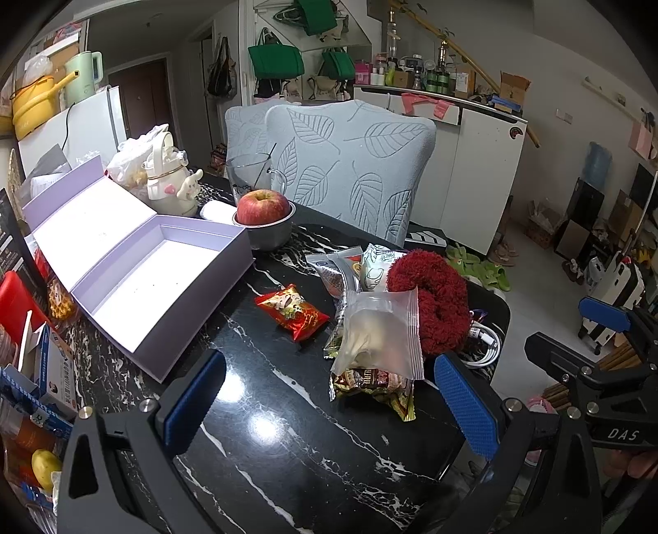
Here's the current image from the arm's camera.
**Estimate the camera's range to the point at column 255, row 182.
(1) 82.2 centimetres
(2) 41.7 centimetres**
2

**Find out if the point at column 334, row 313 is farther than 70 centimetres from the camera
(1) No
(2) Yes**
1

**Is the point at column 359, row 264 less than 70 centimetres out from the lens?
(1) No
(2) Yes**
2

